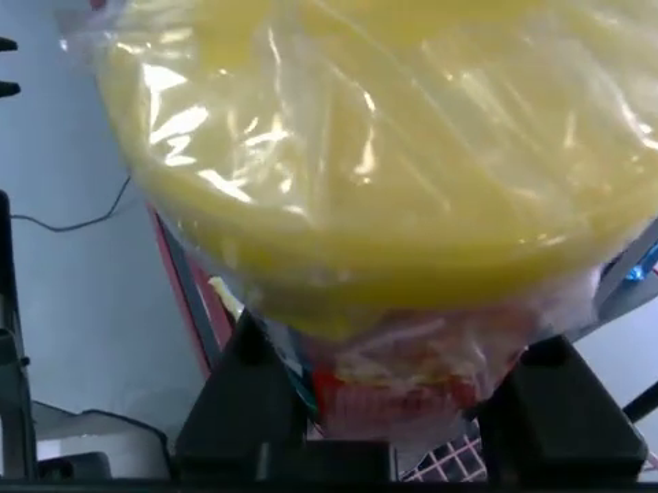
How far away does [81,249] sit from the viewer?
1243mm

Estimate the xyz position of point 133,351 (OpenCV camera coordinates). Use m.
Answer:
(-0.451, 0.243, 1.055)

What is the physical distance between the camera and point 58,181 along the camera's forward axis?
1.412 metres

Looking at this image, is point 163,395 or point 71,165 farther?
point 71,165

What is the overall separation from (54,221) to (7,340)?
919 mm

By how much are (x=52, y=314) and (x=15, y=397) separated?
714 mm

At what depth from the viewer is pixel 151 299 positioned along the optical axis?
1.142 metres

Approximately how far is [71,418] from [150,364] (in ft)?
0.873

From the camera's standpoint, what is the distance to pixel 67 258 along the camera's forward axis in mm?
1227

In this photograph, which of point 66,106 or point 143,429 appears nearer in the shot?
point 143,429

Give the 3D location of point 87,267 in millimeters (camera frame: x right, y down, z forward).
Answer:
(-636, 56, 1204)

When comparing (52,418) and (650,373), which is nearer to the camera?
(52,418)

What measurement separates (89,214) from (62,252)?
0.145 metres

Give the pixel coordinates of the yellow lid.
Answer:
(417, 163)

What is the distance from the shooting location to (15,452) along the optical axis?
1.494ft

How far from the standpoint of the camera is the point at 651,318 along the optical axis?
124.2 cm

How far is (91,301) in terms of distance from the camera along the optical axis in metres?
1.137

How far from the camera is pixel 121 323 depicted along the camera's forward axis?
1.101 metres
